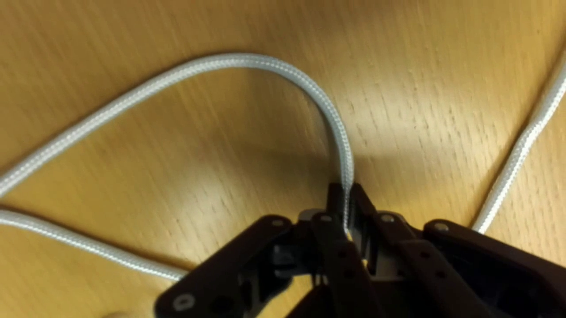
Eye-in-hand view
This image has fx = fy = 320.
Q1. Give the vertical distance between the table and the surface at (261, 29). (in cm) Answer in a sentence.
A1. It's 0 cm up.

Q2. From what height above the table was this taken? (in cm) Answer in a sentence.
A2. It's 16 cm up.

